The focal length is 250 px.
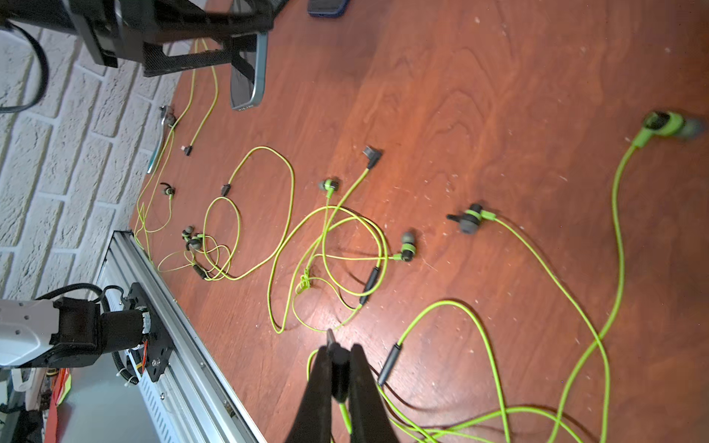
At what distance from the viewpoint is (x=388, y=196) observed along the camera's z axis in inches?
9.83

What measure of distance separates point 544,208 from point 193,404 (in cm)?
47.6

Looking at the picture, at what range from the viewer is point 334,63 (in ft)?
1.017

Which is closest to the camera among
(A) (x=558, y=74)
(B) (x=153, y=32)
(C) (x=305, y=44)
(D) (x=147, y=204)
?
(B) (x=153, y=32)

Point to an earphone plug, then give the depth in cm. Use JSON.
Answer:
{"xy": [338, 366], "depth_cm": 8.1}

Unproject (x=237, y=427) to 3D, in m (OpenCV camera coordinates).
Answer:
(-0.145, 0.238, 0.307)

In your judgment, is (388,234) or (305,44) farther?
(305,44)

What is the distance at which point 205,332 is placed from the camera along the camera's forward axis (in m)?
0.367

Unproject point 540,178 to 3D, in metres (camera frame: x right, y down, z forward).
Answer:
(0.136, -0.030, 0.191)

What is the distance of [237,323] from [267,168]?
0.202 m

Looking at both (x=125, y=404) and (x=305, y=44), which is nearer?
(x=305, y=44)

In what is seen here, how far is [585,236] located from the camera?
175 mm

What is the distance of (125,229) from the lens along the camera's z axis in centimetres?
61.7

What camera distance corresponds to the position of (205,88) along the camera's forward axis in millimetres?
467

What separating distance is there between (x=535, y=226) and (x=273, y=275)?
269mm

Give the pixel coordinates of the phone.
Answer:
(246, 88)

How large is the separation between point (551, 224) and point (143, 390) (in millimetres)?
623

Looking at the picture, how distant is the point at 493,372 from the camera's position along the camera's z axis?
0.617ft

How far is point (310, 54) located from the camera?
0.334 metres
